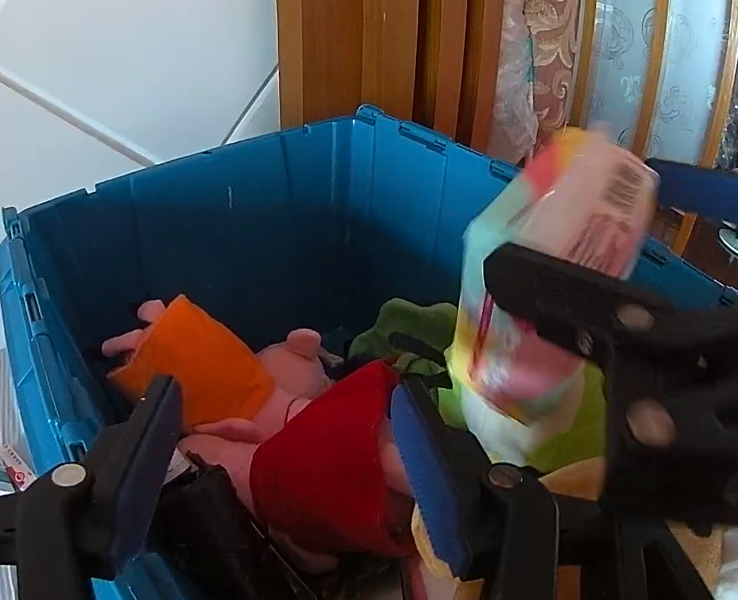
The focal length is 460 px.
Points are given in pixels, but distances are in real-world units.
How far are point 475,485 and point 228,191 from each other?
40.5 cm

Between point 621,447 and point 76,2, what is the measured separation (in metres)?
0.638

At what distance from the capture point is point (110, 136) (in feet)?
1.692

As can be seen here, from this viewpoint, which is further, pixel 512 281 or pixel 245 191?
pixel 245 191

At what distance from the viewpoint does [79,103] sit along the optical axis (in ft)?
1.514

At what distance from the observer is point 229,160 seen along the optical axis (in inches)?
16.42

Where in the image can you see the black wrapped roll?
(239, 570)

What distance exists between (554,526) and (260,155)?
438mm

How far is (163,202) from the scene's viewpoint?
38.4cm

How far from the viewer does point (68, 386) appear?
0.527ft

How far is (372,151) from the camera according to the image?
1.600ft

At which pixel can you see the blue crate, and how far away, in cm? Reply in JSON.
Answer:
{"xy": [254, 209], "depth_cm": 45.9}

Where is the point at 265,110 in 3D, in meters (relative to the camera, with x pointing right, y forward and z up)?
(-0.158, 0.677, 0.302)

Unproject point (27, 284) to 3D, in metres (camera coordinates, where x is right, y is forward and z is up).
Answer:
(-0.180, 0.197, 0.005)

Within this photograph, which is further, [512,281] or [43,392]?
[43,392]

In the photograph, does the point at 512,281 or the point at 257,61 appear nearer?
the point at 512,281

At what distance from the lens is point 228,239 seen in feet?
1.485

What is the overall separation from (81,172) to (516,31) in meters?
0.828

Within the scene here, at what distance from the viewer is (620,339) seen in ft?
0.288
